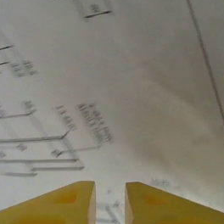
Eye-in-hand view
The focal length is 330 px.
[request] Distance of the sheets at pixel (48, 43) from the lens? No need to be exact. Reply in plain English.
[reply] The sheets at pixel (48, 43) lies at roughly 8 cm from the camera.
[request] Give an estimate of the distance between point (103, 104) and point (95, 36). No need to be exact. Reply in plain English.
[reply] A straight line from point (103, 104) to point (95, 36) would be 2 cm long.
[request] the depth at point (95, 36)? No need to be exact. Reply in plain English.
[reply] In this image, the depth of point (95, 36) is roughly 8 cm.
